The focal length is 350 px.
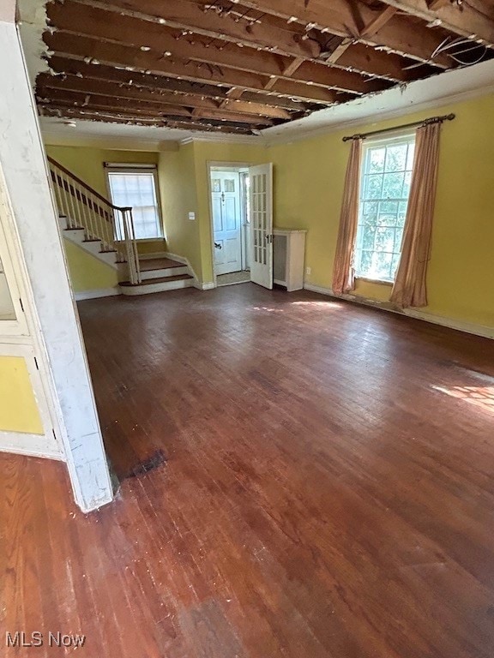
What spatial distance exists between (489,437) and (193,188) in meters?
5.69

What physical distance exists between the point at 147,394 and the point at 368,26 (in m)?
3.19

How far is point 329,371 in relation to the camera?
133 inches

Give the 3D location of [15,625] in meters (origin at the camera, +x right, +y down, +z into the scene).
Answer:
(-0.90, 1.15, 1.35)

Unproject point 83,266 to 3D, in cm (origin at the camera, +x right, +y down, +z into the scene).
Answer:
(-288, -110, 614)

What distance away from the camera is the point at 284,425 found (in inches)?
101

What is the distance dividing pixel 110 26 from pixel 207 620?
3388 millimetres

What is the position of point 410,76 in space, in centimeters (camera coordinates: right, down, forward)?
(152, -235, 325)

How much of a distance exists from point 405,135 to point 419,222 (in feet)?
3.78

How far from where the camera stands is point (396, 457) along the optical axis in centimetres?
221

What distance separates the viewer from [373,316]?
4918 millimetres

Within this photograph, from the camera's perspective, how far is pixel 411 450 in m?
2.28

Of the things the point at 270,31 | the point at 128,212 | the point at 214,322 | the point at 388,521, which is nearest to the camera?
the point at 388,521

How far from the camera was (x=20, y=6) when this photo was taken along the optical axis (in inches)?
79.0

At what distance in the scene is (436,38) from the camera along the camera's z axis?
2.73 metres

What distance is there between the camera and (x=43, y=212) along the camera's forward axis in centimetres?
143

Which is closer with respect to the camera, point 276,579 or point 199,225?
point 276,579

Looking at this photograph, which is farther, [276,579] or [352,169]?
[352,169]

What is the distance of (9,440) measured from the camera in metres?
2.24

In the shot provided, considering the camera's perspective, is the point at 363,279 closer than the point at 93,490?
No

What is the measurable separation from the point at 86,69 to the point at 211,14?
1.39 metres

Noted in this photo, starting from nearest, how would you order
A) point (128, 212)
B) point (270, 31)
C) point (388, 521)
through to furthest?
point (388, 521) → point (270, 31) → point (128, 212)

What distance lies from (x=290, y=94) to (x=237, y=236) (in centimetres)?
444
